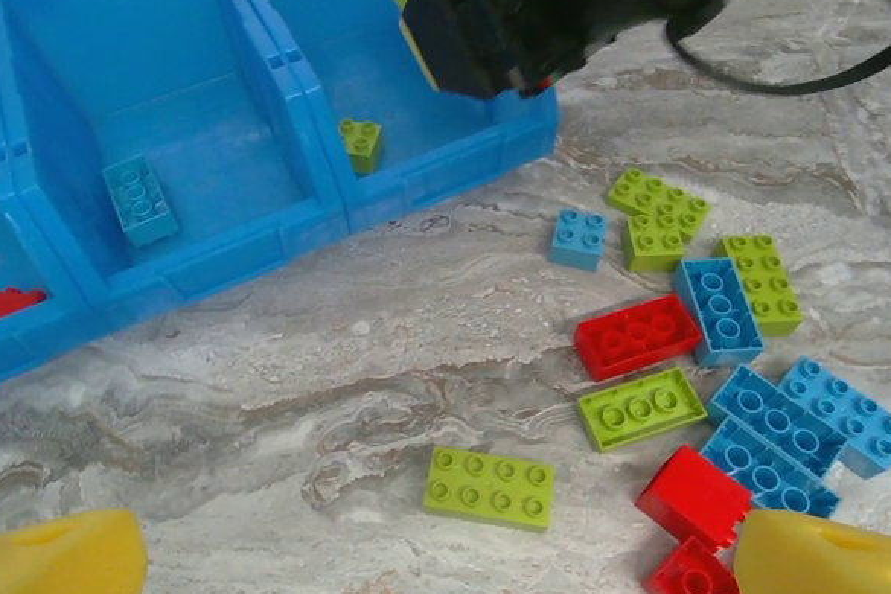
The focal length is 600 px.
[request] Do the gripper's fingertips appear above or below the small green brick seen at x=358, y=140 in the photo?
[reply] below
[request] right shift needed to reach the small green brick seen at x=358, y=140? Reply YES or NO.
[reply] NO
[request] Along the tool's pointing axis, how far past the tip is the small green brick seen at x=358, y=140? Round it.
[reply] 14 in
